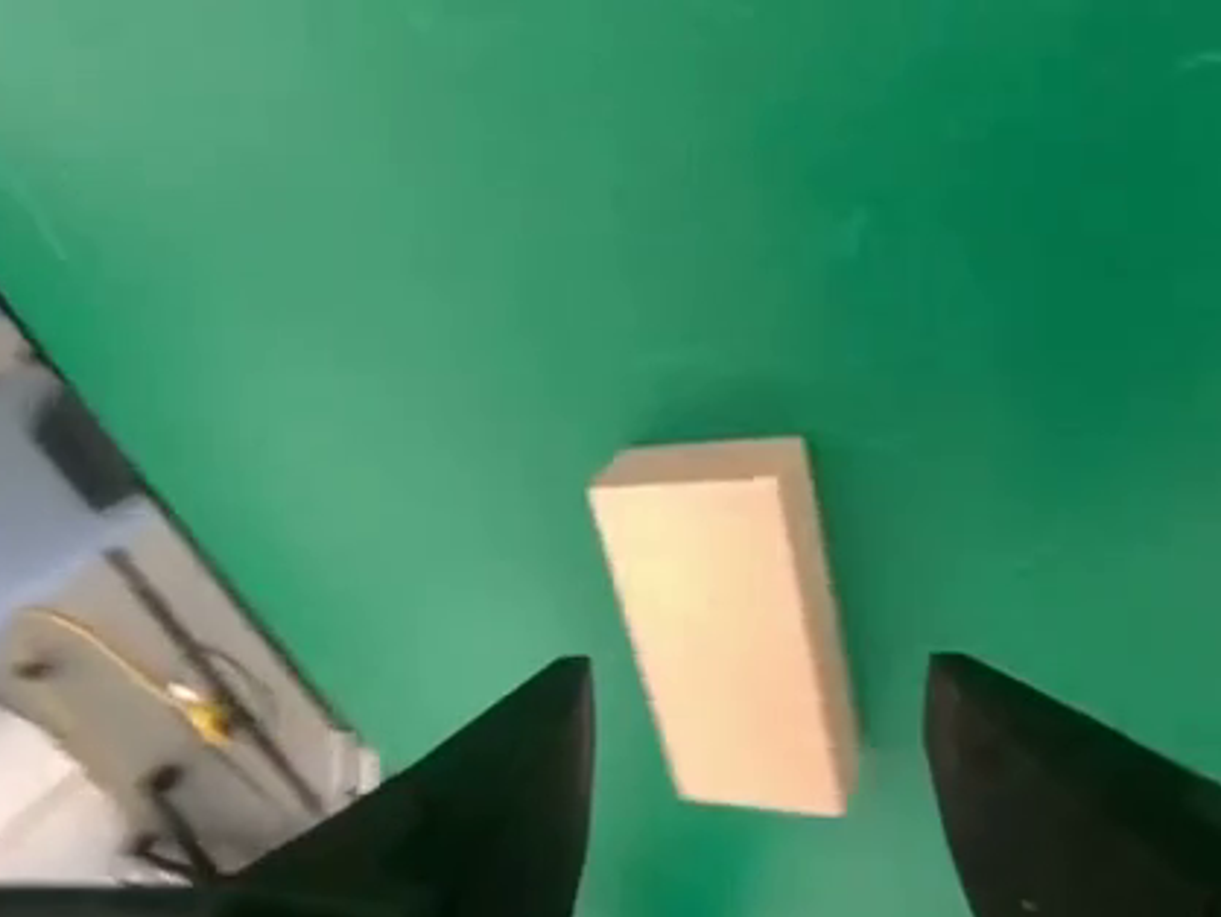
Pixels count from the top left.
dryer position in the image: can't see any dryer
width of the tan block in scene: 0.034 m
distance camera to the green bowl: can't see any green bowl
